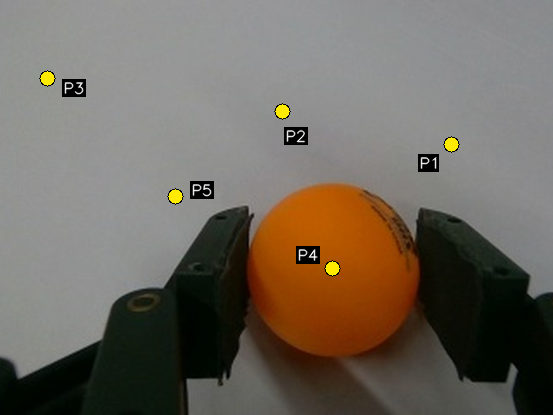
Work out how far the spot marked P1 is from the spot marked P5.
9.6cm

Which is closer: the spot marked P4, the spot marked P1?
The spot marked P4

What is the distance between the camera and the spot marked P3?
15.5cm

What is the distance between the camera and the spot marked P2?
13.9cm

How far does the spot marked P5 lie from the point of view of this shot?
12.4cm

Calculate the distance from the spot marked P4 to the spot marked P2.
8.4cm

